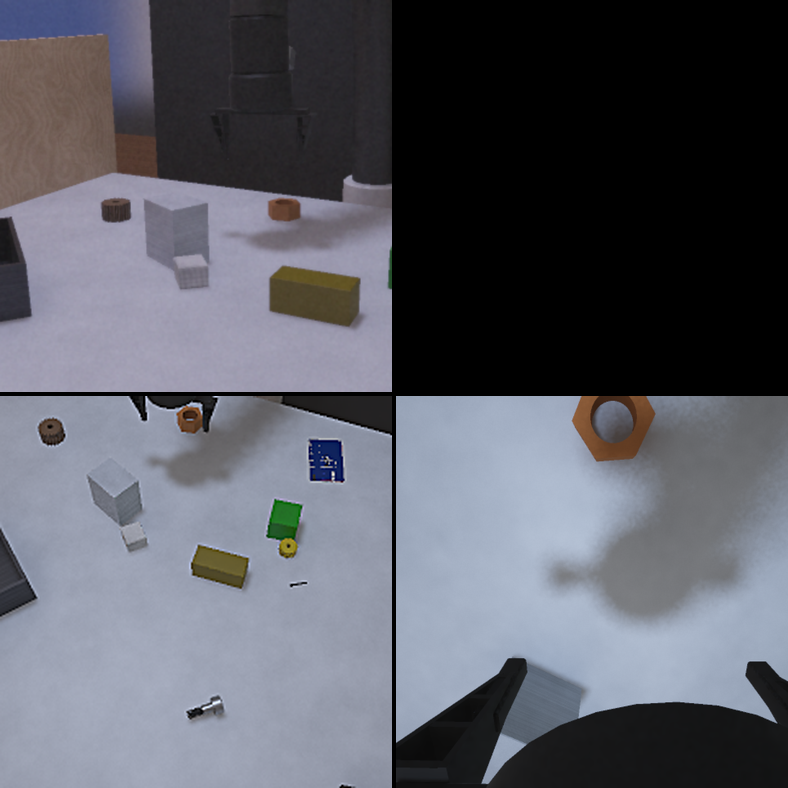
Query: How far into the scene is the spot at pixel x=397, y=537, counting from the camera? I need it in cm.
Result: In camera coordinates, the spot at pixel x=397, y=537 has a depth of 20.2 cm.
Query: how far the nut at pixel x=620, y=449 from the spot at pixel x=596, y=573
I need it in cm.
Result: Going straight from the nut at pixel x=620, y=449 to the spot at pixel x=596, y=573 covers 8.0 cm.
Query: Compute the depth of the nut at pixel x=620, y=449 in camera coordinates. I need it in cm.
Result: The distance from the camera to the nut at pixel x=620, y=449 is 16.0 cm.
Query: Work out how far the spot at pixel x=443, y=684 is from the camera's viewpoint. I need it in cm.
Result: The z-distance from the camera to the spot at pixel x=443, y=684 is 24.1 cm.
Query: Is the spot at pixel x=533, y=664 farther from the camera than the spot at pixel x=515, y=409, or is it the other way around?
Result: Of the spot at pixel x=533, y=664 and the spot at pixel x=515, y=409, the more remote from the camera is the spot at pixel x=533, y=664.
